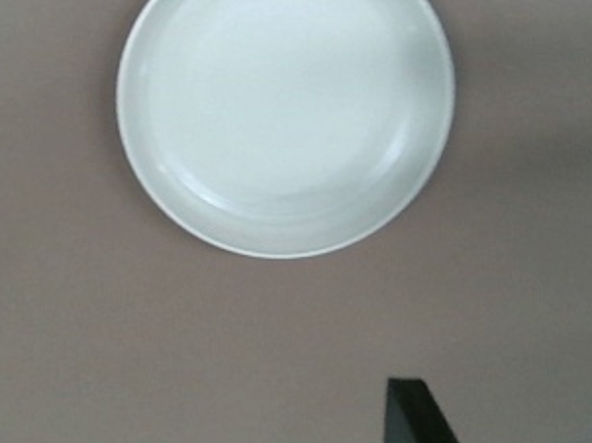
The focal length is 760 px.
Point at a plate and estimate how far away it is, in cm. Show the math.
Pixel: (285, 75)
Edge pixels: (118, 95), (453, 95)
Size in the image = 453 − 118 = 335 px
Physical size ≈ 19.8 cm
Distance from the camera = focal length × physical size / size in the image = 760 × 19.8 / 335 = 44.9 cm
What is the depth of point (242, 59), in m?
0.460
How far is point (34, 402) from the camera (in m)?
0.523
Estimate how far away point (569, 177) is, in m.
0.485
